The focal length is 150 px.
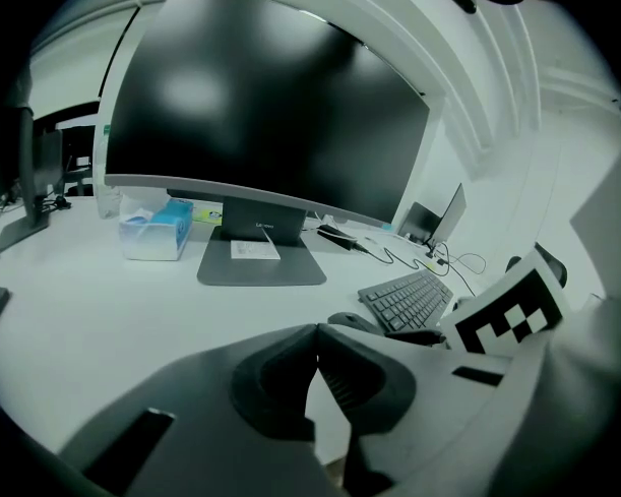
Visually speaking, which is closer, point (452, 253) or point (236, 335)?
point (236, 335)

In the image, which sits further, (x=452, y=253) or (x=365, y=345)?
(x=452, y=253)

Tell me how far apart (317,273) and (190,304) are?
208 mm

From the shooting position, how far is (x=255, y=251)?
10.96 inches

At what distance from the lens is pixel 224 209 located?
261 mm

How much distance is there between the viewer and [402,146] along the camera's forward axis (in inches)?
9.84

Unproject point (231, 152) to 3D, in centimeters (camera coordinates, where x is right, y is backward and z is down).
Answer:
(-10.2, -16.7, -12.3)

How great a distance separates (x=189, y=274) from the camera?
191 millimetres

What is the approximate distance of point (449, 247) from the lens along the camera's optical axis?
4.255 feet

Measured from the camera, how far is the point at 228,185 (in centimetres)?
18.3

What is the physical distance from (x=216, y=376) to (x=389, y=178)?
1.175 ft

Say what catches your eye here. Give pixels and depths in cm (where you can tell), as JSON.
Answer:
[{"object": "mouse", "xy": [350, 322], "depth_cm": 18.8}, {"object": "keyboard", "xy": [407, 297], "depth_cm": 28.1}, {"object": "tissue box", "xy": [157, 229]}]

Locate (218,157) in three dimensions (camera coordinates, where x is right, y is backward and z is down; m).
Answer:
(-0.118, -0.163, -0.117)

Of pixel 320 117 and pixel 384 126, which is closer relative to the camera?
pixel 320 117

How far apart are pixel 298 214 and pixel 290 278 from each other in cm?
14.2

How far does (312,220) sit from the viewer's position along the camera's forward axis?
59.1 centimetres

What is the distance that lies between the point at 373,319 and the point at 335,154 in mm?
270

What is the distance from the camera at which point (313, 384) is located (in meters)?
0.12
